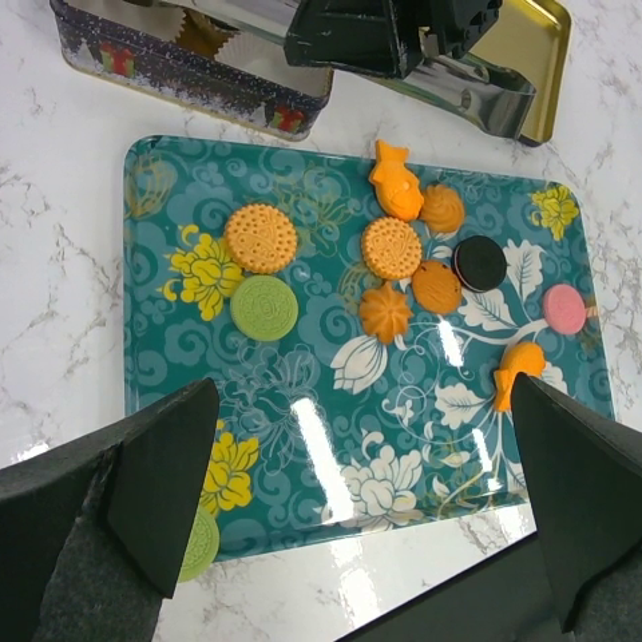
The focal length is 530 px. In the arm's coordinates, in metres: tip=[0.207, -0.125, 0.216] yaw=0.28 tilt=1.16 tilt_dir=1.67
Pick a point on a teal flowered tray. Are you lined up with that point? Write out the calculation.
Teal flowered tray: at (349, 435)
Going straight down, the gripper lands at: (243, 425)
Gap right in the picture ~ 0.072 m
Gap up in the picture ~ -0.005 m
Picture right, in the arm's axes = (cos(yaw), sin(yaw)) = (cos(0.28), sin(0.28)) = (0.961, 0.276)
Picture up, in the arm's axes = (-sin(yaw), cos(yaw)) = (-0.276, 0.961)
Move = gap right * picture right + gap up * picture up = 0.072 * (0.961, 0.276) + (-0.005) * (-0.276, 0.961) = (0.071, 0.015) m
Goal = tip + move = (0.207, -0.125) + (0.071, 0.015) = (0.278, -0.110) m
Length of the move = sqrt(0.071**2 + 0.015**2) = 0.073 m
Lined up (within 0.02 m)? 0.073 >= 0.02, so no
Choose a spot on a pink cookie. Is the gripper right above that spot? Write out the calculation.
Pink cookie: at (563, 301)
Going straight down, the gripper lands at: (243, 425)
Gap right in the picture ~ 0.267 m
Gap up in the picture ~ 0.110 m
Picture right, in the arm's axes = (cos(yaw), sin(yaw)) = (cos(0.28), sin(0.28)) = (0.961, 0.276)
Picture up, in the arm's axes = (-sin(yaw), cos(yaw)) = (-0.276, 0.961)
Move = gap right * picture right + gap up * picture up = 0.267 * (0.961, 0.276) + 0.110 * (-0.276, 0.961) = (0.226, 0.179) m
Goal = tip + move = (0.207, -0.125) + (0.226, 0.179) = (0.433, 0.054) m
Length of the move = sqrt(0.226**2 + 0.179**2) = 0.288 m
Lined up (within 0.02 m)? 0.288 >= 0.02, so no
